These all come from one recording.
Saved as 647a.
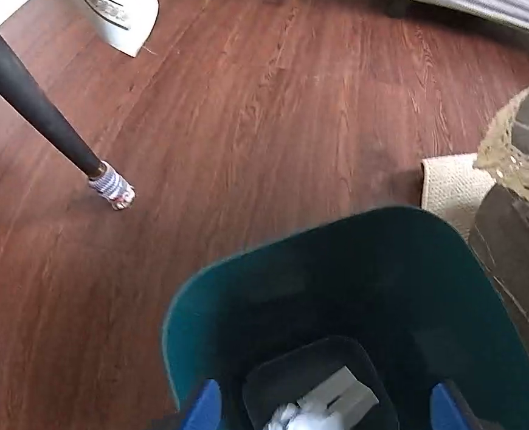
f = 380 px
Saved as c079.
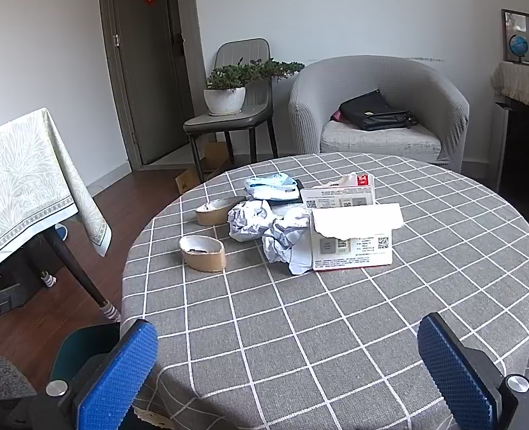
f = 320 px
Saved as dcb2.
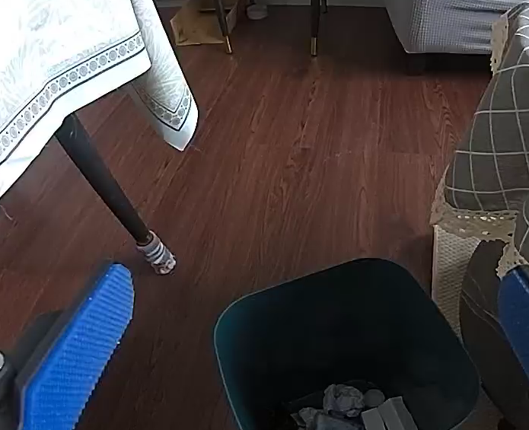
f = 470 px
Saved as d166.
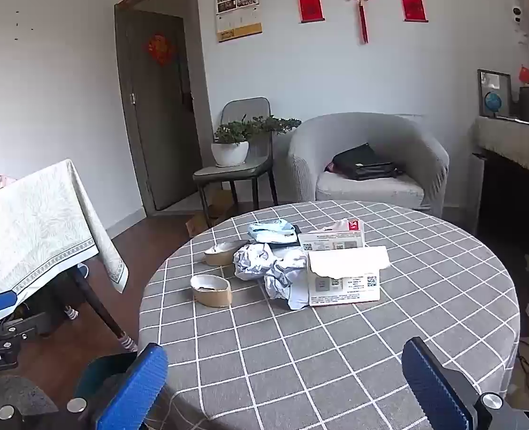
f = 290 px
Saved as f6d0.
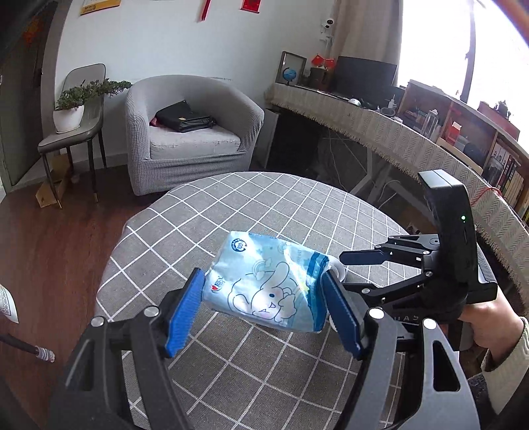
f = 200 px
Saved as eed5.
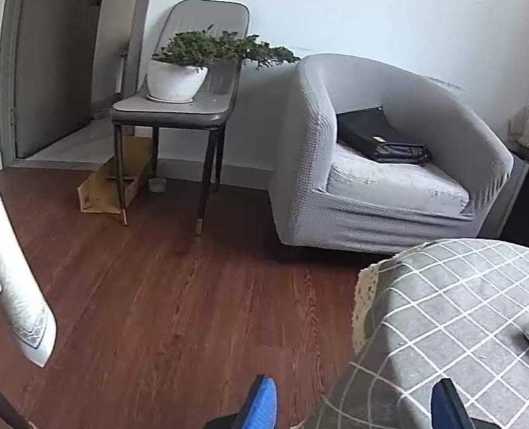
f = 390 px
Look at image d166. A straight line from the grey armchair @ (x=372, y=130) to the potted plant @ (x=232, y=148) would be 80 centimetres long.
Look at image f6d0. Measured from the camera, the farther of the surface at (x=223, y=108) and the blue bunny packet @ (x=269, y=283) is the surface at (x=223, y=108).
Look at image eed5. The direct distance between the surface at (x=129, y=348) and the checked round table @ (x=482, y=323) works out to 83 centimetres.
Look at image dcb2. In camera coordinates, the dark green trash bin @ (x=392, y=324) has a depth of 55 centimetres.
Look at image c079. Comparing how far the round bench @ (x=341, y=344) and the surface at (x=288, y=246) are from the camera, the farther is the surface at (x=288, y=246).
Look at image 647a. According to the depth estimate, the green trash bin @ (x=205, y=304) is 26 centimetres from the camera.
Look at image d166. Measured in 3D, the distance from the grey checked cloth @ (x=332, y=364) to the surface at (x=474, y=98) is 184 centimetres.
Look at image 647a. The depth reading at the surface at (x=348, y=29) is 93 centimetres.
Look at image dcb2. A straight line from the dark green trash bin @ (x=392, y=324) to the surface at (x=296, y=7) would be 160 centimetres long.
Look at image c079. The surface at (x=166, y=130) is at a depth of 279 centimetres.
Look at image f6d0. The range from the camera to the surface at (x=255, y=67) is 126 centimetres.
